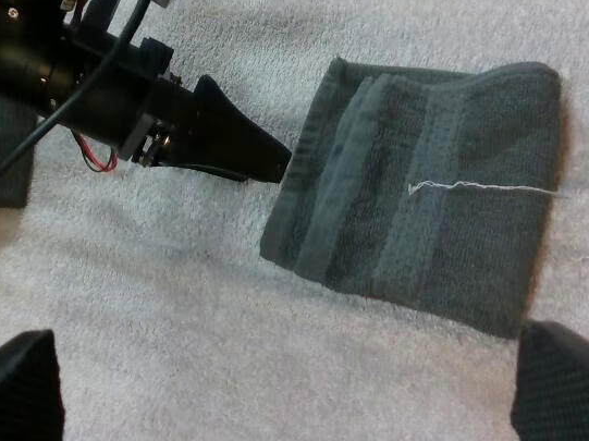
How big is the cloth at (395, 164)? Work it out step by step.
Actual size ≈ 14.5 cm
Endpoints: (300, 138), (547, 207)
Size in pixels = sqrt((547 - 300)^2 + (207 - 138)^2) = 256 px
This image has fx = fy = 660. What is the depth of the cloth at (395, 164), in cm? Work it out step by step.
Depth = focal length * actual size / size in pixels = 660 * 14.5 / 256 = 37.4 cm
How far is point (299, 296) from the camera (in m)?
0.384
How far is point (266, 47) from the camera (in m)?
0.444
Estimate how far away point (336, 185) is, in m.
0.385
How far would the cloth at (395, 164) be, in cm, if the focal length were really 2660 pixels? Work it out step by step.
Depth = focal length * actual size / size in pixels = 2660 * 14.5 / 256 = 150.7 cm
